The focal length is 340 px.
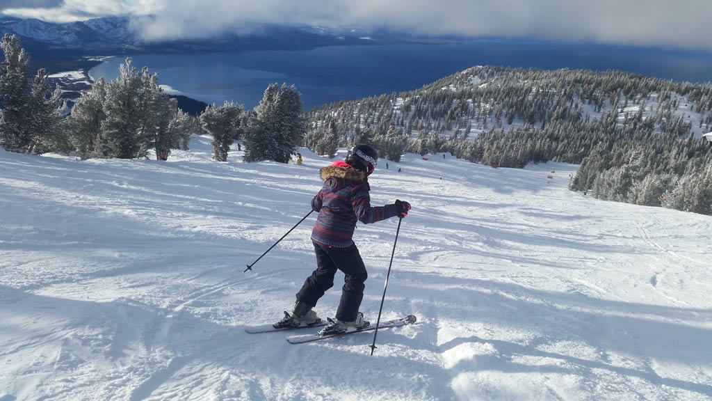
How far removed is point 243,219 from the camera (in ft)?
28.1

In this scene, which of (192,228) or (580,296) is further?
(192,228)

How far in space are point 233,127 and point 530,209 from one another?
27.8m

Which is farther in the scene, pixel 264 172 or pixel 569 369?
pixel 264 172

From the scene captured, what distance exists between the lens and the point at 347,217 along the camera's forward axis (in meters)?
3.60

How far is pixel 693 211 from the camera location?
80.0ft

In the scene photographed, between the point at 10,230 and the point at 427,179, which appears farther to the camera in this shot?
the point at 427,179

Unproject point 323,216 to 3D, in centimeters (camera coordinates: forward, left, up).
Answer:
(365, 34, -17)

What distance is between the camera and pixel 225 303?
13.6 feet

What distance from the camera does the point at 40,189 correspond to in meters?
8.70

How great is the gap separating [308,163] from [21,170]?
18.3m

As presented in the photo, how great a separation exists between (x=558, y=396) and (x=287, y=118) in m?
28.2

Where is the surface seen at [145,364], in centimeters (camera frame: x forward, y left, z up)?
(290, 178, -139)

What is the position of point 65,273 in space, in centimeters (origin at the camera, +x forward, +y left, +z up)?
(443, 375, -95)

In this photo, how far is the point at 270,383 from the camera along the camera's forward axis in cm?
288

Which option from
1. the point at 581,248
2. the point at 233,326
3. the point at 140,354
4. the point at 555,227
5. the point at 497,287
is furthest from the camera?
the point at 555,227

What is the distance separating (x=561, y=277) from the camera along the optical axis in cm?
661

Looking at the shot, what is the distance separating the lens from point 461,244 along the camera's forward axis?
8789 mm

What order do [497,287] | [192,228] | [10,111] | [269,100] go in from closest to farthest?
[497,287] → [192,228] → [10,111] → [269,100]

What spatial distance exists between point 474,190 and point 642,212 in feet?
27.1

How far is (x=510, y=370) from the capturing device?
3.23 m

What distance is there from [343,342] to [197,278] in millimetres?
2340

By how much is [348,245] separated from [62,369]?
8.35ft
